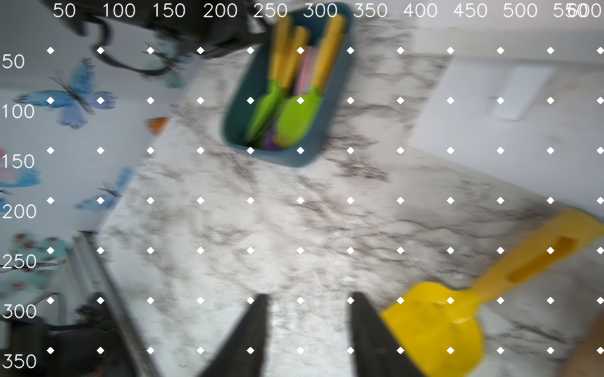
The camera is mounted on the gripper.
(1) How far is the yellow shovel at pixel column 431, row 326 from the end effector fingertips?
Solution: 0.177 m
